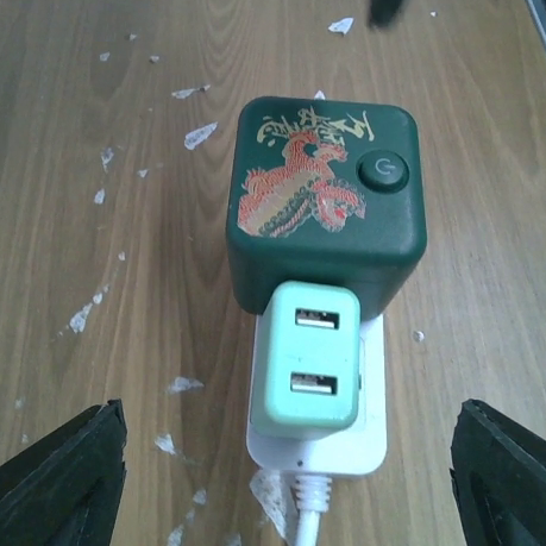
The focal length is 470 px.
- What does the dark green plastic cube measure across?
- About 55 mm
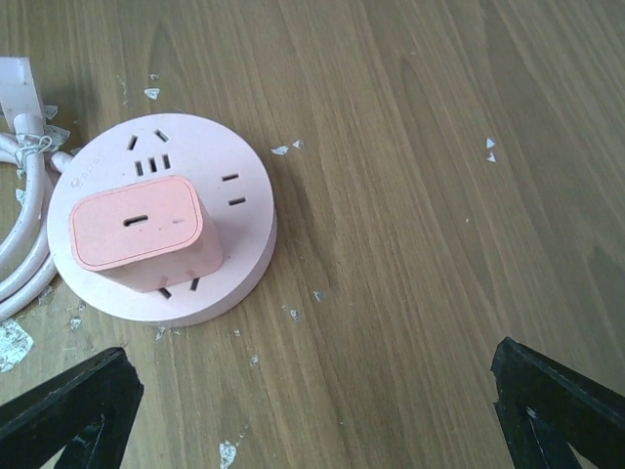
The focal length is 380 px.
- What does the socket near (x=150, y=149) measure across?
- About 100 mm
